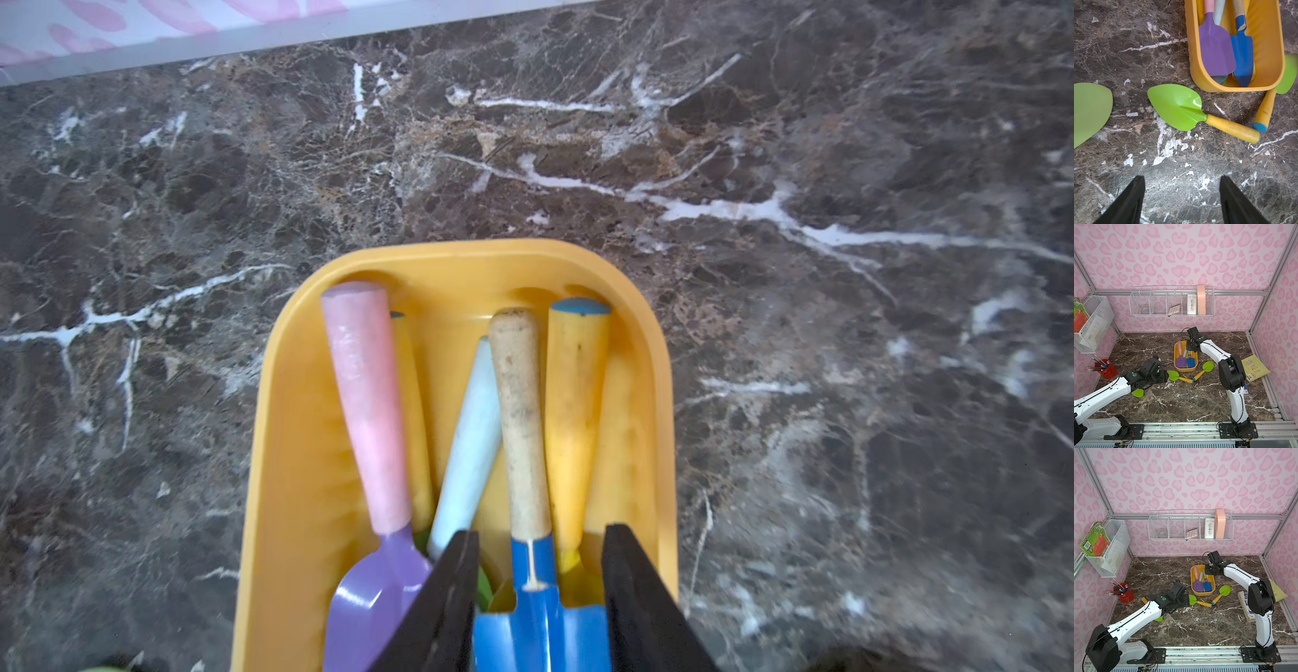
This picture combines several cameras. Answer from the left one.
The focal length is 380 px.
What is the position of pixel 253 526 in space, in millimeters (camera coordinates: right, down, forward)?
(-113, 70, 148)

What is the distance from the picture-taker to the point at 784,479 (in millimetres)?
174

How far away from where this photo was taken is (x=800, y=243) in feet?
0.61

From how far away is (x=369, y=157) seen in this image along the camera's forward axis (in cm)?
24.0

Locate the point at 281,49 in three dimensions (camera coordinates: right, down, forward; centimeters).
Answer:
(-18.3, -18.9, 26.6)

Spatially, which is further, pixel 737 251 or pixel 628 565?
pixel 737 251

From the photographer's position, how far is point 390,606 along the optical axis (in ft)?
0.56

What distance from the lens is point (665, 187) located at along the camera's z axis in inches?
7.90

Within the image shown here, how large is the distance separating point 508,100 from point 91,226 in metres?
0.33

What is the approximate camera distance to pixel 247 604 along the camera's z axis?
145 millimetres

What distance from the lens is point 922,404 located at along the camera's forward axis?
0.17 metres

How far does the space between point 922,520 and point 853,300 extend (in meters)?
0.09

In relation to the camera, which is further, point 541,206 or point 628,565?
point 541,206

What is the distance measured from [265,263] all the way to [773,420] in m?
0.31

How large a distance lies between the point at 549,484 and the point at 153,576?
27.1cm

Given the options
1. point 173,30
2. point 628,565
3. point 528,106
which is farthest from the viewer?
point 173,30

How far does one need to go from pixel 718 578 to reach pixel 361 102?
1.066 ft

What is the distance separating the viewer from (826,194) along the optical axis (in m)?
0.18

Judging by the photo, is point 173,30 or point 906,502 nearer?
point 906,502

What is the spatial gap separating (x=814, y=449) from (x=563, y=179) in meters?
0.18

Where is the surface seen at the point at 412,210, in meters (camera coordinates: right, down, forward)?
(-0.076, -0.071, 0.229)

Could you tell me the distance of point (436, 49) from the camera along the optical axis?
240mm

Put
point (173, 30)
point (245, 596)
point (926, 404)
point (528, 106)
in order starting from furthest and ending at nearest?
1. point (173, 30)
2. point (528, 106)
3. point (926, 404)
4. point (245, 596)
